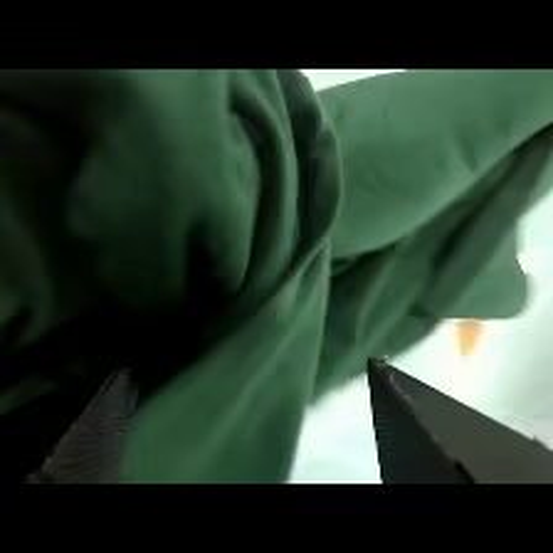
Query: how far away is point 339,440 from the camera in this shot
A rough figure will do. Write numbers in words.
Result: Thirty-two centimetres.
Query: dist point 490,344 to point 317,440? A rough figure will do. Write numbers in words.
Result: Nineteen centimetres.
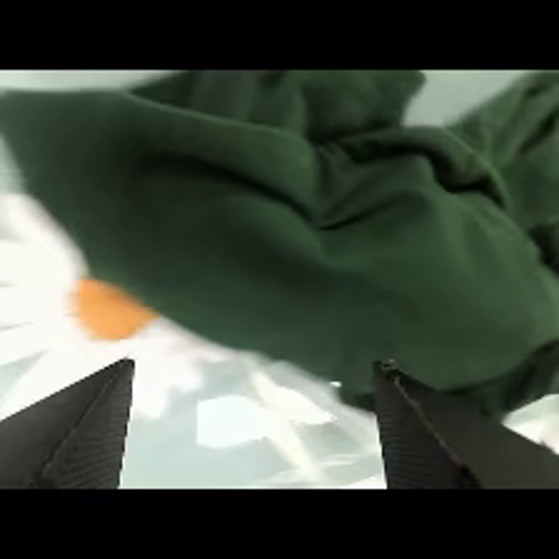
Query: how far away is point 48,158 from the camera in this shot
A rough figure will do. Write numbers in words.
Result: Twenty-three centimetres.
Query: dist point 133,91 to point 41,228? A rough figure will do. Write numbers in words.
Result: Seven centimetres.
